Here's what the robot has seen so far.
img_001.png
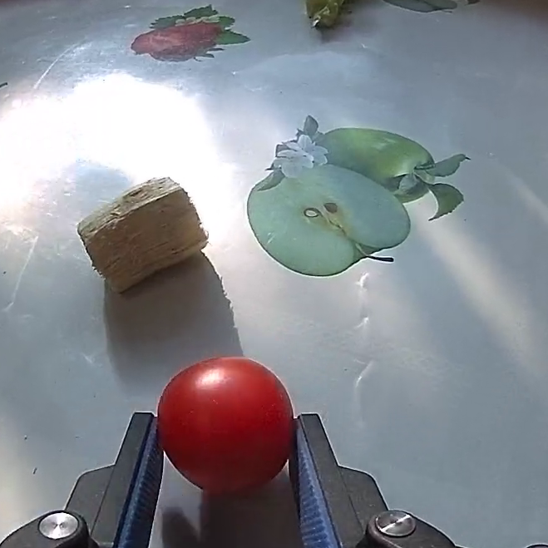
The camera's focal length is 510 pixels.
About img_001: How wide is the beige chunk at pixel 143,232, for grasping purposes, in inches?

1.5 in.

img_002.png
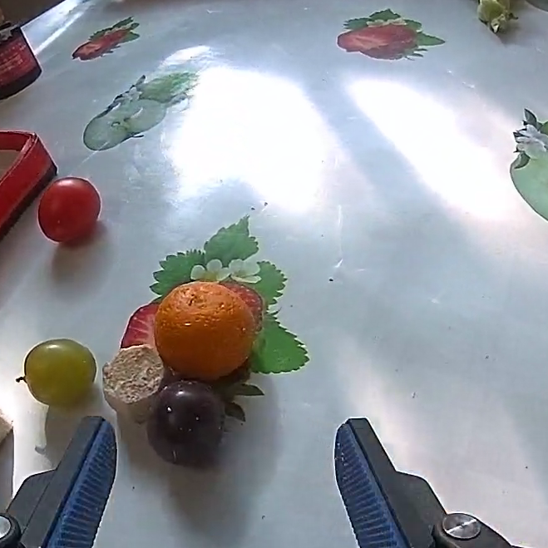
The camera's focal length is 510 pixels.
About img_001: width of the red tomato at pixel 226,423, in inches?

1.2 in.

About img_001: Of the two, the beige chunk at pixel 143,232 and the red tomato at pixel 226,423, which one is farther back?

The beige chunk.

